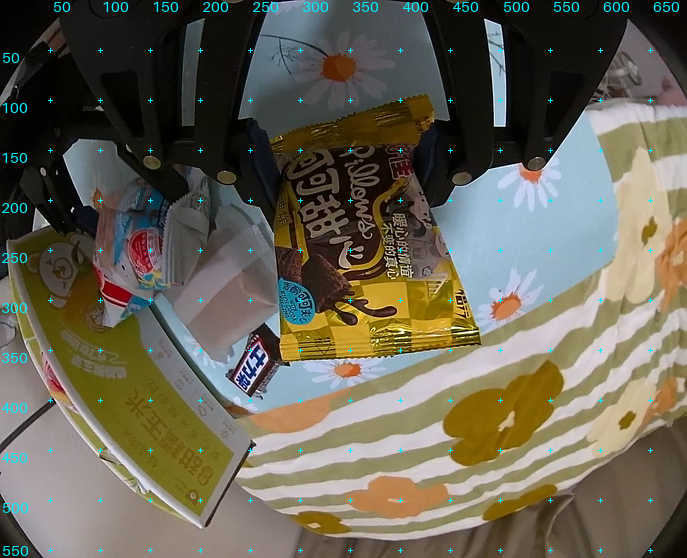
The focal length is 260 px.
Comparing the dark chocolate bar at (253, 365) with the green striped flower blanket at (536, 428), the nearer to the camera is the dark chocolate bar.
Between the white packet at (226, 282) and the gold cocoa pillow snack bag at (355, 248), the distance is 99 millimeters.
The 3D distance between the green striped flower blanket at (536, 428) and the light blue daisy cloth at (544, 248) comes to 513 millimeters.
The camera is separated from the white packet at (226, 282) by 150 millimeters.
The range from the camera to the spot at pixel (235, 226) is 154 millimeters.
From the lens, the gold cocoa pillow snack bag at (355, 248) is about 87 millimeters away.
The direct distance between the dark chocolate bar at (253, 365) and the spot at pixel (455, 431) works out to 442 millimeters.
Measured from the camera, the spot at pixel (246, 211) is 162 millimeters away.
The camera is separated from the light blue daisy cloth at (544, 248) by 137 millimeters.
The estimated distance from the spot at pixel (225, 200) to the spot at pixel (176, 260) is 63 millimeters.
